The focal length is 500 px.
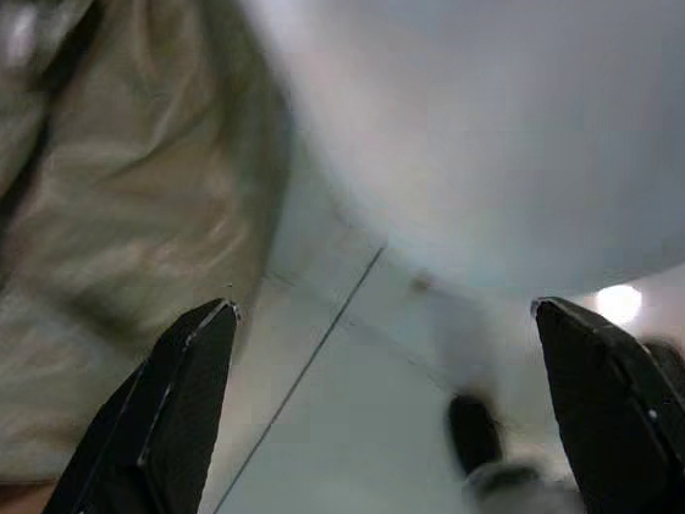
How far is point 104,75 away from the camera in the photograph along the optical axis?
34.8 centimetres

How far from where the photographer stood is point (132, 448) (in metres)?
0.067

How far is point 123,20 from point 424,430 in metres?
0.538

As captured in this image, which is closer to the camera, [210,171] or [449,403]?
[210,171]

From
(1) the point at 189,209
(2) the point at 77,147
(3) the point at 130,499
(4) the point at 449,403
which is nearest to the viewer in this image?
(3) the point at 130,499

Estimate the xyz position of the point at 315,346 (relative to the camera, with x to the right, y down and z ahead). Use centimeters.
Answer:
(-3.6, 11.8, 65.7)

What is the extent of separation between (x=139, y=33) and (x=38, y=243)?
6.52 inches

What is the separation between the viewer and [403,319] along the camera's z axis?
649mm

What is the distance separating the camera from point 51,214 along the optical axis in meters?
0.350

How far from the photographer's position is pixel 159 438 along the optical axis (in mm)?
70

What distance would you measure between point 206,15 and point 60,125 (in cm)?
13.6

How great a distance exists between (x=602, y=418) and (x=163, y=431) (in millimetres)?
69

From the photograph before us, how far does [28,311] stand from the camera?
36.8 cm

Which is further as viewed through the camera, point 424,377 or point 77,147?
point 424,377

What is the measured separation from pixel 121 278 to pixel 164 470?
36.2 cm

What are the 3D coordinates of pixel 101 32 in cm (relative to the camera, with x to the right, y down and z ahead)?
(-16.4, -15.3, 34.2)

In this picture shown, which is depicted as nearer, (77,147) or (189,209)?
(77,147)

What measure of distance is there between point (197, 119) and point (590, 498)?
0.382m

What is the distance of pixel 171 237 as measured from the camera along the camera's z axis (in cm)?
41.6

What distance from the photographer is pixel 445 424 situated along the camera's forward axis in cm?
62.3

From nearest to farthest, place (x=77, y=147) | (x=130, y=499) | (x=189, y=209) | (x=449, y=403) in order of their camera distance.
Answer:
1. (x=130, y=499)
2. (x=77, y=147)
3. (x=189, y=209)
4. (x=449, y=403)

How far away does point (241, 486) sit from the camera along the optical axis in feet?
2.171

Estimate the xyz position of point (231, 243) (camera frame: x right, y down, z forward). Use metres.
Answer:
(-0.100, -0.012, 0.450)
